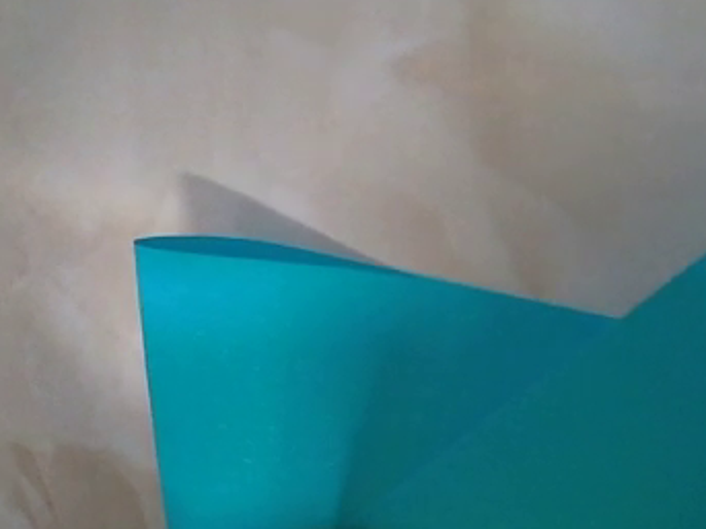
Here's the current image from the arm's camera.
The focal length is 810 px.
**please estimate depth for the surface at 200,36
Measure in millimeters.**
approximately 93 mm

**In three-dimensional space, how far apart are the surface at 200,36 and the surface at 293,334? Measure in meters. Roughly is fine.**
approximately 0.04 m

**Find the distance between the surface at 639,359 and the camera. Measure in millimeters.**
approximately 66 mm

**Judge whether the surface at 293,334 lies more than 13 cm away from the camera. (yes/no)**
no

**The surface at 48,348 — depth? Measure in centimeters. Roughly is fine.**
approximately 13 cm

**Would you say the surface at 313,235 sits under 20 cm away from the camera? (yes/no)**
yes

